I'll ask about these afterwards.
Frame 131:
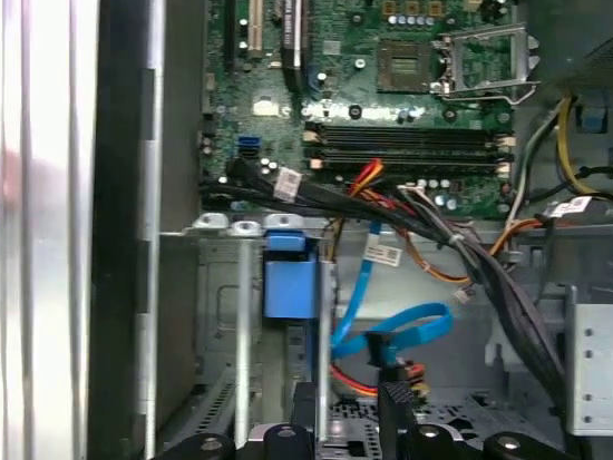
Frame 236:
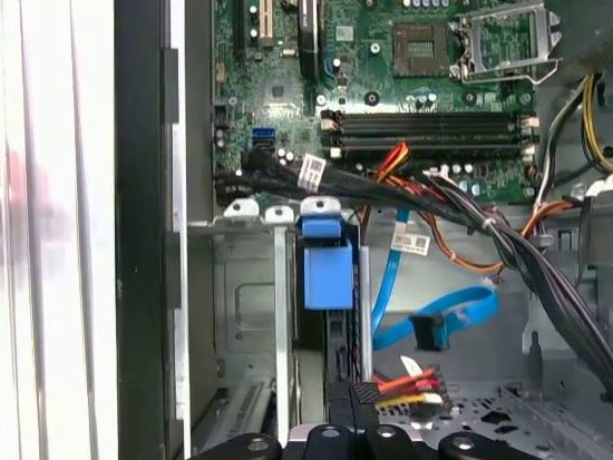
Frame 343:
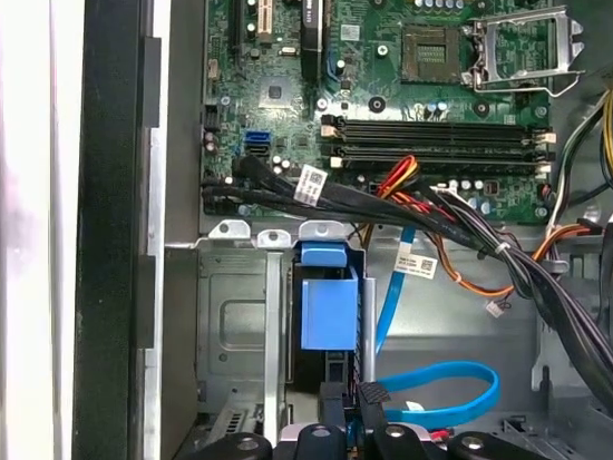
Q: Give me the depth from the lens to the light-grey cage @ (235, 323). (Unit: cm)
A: 31.8 cm.
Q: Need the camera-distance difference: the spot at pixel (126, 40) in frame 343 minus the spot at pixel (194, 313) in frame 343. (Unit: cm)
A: -15.4 cm.
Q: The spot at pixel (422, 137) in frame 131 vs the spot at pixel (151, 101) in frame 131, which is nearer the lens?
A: The spot at pixel (151, 101) in frame 131.
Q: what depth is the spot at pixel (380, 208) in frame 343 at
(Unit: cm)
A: 23.6 cm.
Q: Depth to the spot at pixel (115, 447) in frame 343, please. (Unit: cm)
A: 14.6 cm.
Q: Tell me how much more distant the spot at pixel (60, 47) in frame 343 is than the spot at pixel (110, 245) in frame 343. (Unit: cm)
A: 18.0 cm.
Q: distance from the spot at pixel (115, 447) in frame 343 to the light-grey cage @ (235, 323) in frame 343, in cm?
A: 17.3 cm.
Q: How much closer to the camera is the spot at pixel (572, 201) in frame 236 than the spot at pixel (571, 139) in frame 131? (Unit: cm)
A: 5.5 cm.
